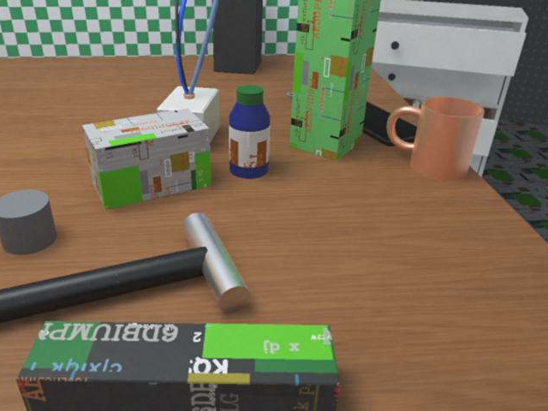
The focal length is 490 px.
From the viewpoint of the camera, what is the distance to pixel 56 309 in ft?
1.229

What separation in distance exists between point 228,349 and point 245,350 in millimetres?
11

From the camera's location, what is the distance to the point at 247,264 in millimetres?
441

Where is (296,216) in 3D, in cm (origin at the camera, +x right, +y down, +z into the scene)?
(2.3, 1.1, 51.1)

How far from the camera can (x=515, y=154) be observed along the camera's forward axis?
8.521 feet

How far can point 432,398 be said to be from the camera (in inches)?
13.01

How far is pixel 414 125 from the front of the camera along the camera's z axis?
2.393 feet

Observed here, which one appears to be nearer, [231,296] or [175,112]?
[231,296]

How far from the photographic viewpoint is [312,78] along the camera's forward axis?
591mm

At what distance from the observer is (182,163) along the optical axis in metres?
0.524

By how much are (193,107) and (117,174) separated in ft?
0.513

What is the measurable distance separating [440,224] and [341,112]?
0.176m

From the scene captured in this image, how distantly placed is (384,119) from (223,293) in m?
0.446

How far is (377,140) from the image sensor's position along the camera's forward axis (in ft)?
2.227

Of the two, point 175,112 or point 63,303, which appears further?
point 175,112

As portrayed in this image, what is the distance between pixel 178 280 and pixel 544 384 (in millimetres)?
276

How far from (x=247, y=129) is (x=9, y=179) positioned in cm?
27.9

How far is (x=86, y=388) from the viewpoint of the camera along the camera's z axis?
28.7 cm

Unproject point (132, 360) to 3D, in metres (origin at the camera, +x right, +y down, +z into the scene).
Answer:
(-0.087, 0.094, 0.297)

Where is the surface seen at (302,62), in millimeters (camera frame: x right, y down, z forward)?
(34, -170, 589)
